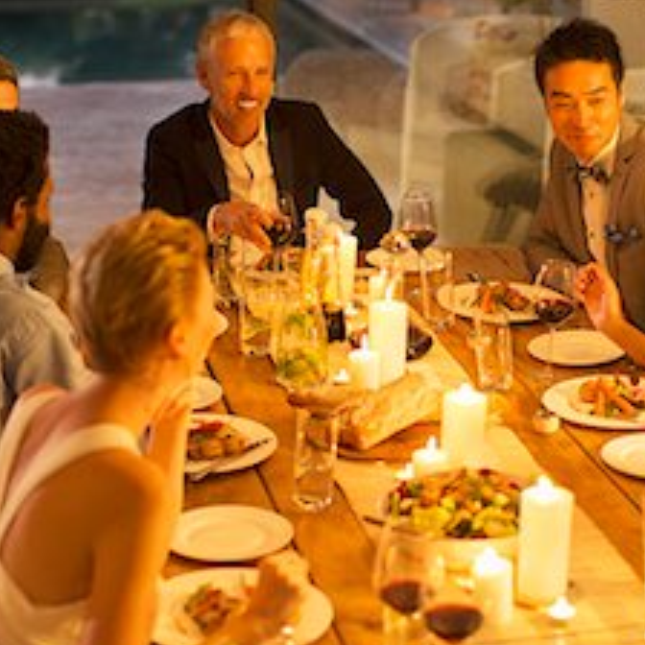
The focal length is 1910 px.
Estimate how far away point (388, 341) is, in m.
3.639
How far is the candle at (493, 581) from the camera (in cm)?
261.5
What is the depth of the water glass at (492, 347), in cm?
368.0
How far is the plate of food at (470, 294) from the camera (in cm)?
411.7
